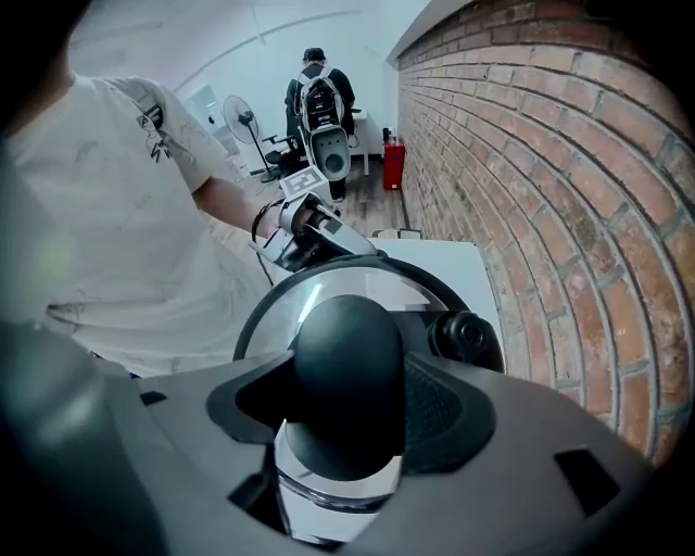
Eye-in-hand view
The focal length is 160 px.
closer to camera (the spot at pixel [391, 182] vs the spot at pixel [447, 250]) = The spot at pixel [447, 250]
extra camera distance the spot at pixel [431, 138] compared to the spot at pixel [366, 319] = 0.599 m
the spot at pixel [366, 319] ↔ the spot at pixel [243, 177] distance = 3.681 m
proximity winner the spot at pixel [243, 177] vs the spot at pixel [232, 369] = The spot at pixel [232, 369]
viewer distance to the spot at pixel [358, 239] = 0.188 m
